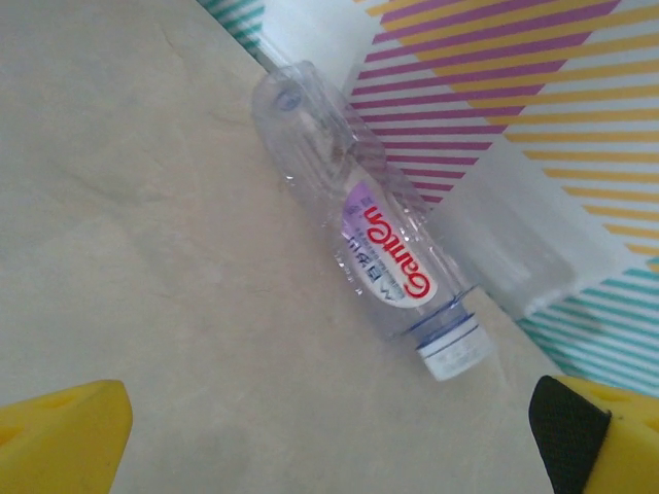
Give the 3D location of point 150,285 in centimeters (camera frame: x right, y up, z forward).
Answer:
(-8.7, -1.9, 20.1)

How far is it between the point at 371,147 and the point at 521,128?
74 millimetres

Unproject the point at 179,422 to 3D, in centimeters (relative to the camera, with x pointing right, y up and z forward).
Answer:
(-6.4, -7.7, 17.8)

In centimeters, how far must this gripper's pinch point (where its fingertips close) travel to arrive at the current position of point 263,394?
10.9

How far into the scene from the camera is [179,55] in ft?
0.901

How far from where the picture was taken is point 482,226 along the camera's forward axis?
238 millimetres

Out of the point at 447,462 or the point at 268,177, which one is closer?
the point at 447,462

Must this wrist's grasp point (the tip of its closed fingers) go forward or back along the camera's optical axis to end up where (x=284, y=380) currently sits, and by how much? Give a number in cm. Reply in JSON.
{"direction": "forward", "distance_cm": 10.4}

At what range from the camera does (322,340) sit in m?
0.210

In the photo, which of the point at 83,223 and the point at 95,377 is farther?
the point at 83,223

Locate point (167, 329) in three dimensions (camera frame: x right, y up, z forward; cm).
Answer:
(-7.6, -3.9, 19.4)

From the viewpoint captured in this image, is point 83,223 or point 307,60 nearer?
point 83,223

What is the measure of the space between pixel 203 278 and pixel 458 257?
15.9 cm

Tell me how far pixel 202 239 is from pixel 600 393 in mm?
188

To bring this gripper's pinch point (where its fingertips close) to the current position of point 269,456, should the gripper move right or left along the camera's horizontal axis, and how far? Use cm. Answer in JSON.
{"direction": "left", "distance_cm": 2.6}

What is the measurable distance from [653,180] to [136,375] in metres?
0.236

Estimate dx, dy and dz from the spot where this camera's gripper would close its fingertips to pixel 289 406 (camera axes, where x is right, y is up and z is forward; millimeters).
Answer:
(-18, -40, 99)

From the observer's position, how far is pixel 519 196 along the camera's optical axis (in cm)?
21.1

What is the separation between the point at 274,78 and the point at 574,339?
0.769ft

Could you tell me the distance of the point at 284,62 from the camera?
0.285 meters

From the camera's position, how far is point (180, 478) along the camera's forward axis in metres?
0.169

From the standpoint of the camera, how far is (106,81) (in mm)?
250

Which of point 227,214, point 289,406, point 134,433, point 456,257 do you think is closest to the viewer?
point 134,433

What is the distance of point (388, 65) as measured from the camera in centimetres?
22.5

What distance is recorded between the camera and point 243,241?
0.735 ft

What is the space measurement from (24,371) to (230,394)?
0.288ft

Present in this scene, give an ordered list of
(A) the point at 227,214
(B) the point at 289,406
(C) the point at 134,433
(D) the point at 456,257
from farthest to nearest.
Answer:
1. (D) the point at 456,257
2. (A) the point at 227,214
3. (B) the point at 289,406
4. (C) the point at 134,433
